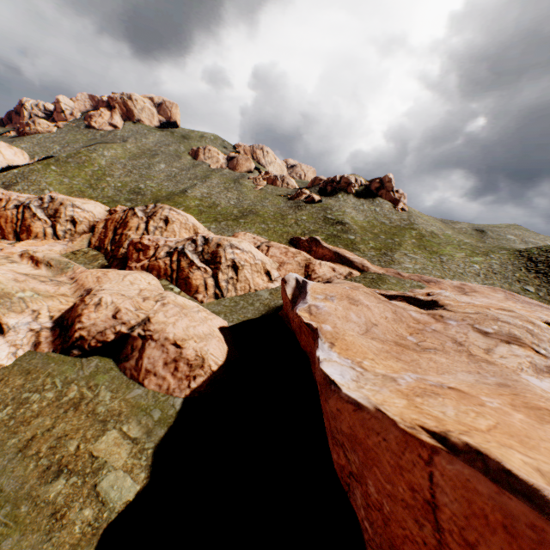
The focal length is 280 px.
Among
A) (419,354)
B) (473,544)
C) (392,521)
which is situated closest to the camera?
(473,544)

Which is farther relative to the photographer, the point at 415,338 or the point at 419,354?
the point at 415,338

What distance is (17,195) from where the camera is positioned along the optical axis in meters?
44.8

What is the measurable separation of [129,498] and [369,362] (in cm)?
1326

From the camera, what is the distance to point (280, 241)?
51562mm

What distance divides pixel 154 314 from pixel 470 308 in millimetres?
25299

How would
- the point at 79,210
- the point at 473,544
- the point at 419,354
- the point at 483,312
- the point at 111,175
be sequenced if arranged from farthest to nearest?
the point at 111,175
the point at 79,210
the point at 483,312
the point at 419,354
the point at 473,544

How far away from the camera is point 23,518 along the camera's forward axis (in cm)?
1231

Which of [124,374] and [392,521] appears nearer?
[392,521]

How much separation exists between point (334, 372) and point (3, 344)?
25.0m

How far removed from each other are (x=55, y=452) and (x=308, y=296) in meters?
17.6

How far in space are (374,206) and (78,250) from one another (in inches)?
2531

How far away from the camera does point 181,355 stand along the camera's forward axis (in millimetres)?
20344

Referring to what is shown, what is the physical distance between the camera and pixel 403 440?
25.8 ft

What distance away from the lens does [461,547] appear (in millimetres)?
6438

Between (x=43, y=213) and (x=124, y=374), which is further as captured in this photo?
(x=43, y=213)

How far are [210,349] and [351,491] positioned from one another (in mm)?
13838

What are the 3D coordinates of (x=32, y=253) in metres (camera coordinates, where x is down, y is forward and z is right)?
(-2.54, 33.22, -29.33)

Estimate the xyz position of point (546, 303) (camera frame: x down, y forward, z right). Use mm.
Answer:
(3592, 34312, 33830)

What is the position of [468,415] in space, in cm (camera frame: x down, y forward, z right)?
(457, 895, 631)

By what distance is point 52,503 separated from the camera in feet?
42.3

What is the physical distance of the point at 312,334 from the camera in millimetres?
15875

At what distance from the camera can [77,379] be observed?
1955 cm
